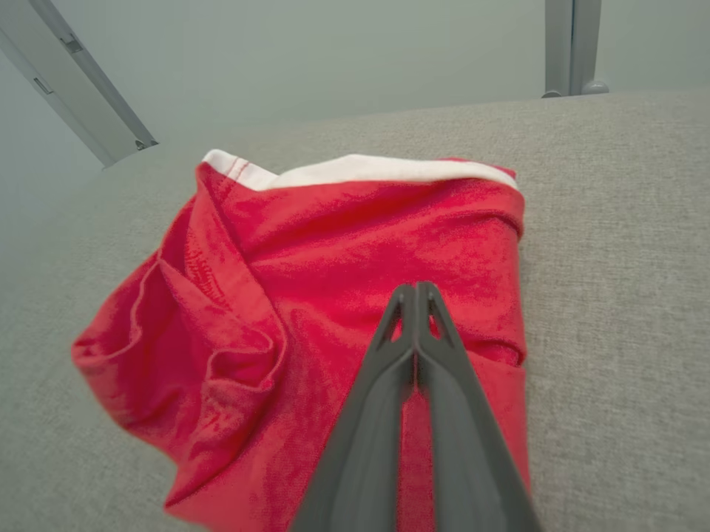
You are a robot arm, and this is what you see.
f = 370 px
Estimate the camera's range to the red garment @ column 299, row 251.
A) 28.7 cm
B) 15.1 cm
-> B
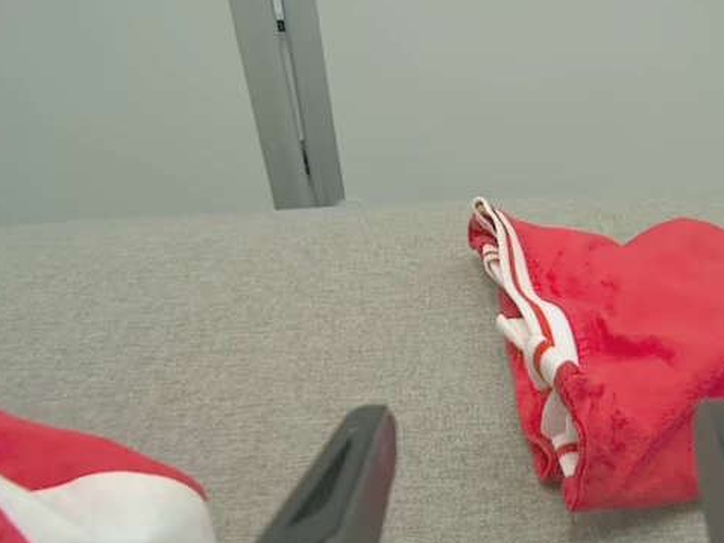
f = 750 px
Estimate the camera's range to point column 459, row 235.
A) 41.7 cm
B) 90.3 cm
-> A
